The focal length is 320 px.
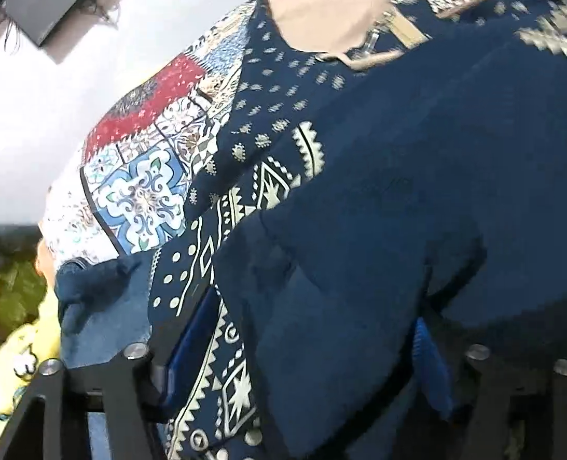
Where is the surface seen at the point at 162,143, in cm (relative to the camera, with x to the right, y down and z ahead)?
(-16.2, -11.1, 39.0)

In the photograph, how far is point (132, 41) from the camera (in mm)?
933

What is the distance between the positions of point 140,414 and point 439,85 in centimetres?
17.2

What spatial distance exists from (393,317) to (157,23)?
124.8cm

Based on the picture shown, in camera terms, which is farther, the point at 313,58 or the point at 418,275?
the point at 313,58

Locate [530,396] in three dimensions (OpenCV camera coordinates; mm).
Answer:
(55, 40, 49)

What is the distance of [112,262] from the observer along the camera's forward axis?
1.089 ft

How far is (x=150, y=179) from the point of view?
379 mm

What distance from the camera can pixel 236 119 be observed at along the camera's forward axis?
0.23 m

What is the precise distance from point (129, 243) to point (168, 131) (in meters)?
0.16

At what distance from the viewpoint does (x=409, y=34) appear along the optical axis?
0.16m

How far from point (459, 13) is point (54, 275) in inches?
21.09

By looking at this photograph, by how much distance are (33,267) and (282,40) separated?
1519 millimetres

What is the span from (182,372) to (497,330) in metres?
0.10

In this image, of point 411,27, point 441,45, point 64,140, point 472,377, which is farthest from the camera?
point 64,140

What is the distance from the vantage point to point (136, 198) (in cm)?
37.2

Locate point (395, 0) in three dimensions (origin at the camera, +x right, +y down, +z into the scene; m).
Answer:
(0.141, -0.296, 0.315)

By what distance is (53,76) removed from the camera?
0.87m

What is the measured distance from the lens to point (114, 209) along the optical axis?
366mm

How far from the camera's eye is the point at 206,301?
0.10 meters

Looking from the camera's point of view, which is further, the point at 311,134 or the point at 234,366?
the point at 311,134

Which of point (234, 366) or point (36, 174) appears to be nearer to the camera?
point (234, 366)

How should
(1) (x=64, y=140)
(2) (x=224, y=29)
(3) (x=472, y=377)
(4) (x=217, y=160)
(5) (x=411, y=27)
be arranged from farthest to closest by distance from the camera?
(1) (x=64, y=140), (2) (x=224, y=29), (4) (x=217, y=160), (5) (x=411, y=27), (3) (x=472, y=377)
